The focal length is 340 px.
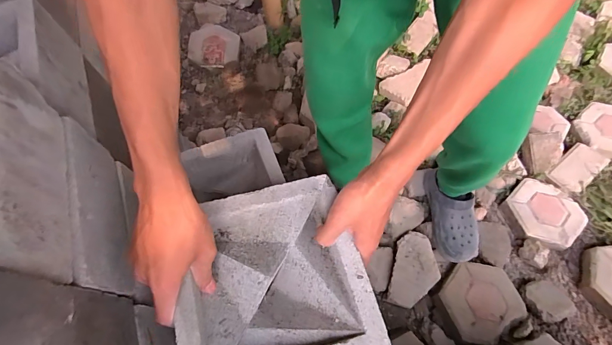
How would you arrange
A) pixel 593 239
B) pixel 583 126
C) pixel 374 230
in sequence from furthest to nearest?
pixel 583 126
pixel 593 239
pixel 374 230

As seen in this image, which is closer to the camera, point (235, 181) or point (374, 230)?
point (374, 230)

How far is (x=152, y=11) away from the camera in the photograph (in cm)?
30.8

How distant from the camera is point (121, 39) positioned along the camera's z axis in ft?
0.968

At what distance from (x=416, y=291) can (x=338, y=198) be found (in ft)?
2.051

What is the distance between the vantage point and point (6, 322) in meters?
0.217

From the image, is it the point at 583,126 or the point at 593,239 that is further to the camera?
the point at 583,126

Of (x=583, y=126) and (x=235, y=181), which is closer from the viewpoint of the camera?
(x=235, y=181)

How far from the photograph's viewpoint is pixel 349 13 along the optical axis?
0.528 metres

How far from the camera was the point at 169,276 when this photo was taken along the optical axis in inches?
12.51

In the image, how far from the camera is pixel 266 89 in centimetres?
131.1

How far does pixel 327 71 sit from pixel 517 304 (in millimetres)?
754

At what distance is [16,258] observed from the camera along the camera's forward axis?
25.1 cm

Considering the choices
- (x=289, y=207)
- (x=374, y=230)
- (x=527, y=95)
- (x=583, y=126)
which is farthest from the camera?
(x=583, y=126)

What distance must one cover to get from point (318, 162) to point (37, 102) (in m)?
0.827

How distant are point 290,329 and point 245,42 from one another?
4.329 ft

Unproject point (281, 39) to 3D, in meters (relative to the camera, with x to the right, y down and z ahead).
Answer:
(-0.100, -0.544, 1.421)

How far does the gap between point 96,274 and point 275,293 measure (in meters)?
0.189

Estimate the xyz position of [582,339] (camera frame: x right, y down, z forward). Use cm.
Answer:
(68.4, 41.3, 84.0)

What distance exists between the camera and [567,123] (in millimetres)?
1168

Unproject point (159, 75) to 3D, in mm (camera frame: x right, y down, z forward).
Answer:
(-131, -87, 313)

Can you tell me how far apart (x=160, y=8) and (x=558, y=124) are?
1323mm

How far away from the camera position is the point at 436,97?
325 mm
